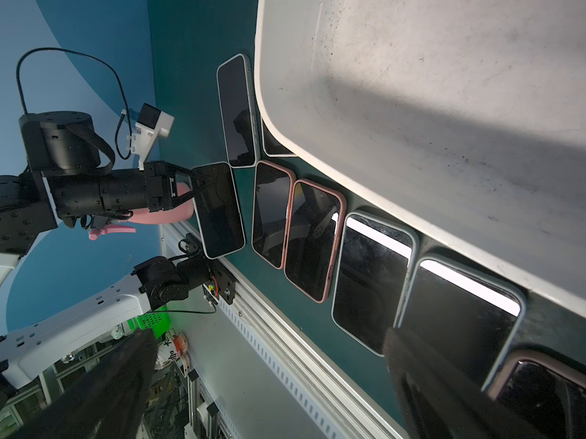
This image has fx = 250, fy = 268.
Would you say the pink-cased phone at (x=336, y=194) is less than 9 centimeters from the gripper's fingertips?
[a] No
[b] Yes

a

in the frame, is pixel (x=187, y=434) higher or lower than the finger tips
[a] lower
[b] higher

a

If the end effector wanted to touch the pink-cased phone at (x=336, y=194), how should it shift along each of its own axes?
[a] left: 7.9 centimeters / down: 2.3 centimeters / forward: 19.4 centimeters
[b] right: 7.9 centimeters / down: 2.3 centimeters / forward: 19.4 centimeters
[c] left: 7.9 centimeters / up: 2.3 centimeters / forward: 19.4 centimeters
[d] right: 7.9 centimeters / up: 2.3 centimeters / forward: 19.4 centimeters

b

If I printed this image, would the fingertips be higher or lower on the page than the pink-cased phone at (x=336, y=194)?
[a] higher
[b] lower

b

